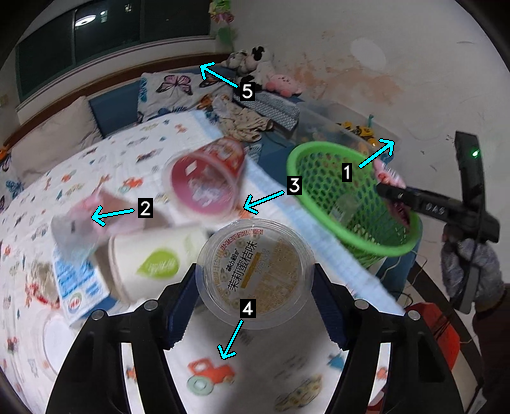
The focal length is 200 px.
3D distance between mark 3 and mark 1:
83 centimeters
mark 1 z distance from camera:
68 centimeters
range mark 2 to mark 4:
17 centimeters
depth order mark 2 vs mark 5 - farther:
mark 5
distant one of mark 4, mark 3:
mark 3
